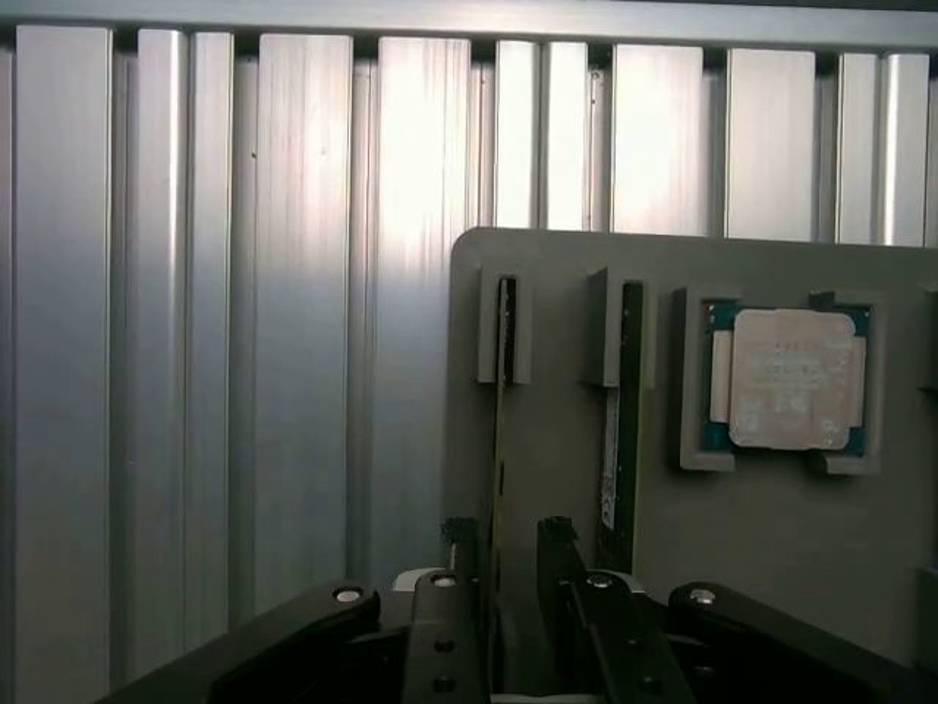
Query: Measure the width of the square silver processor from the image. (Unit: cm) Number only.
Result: 3.9
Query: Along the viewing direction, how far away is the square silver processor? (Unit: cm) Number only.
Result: 17.7
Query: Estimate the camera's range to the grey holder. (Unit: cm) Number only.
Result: 18.8
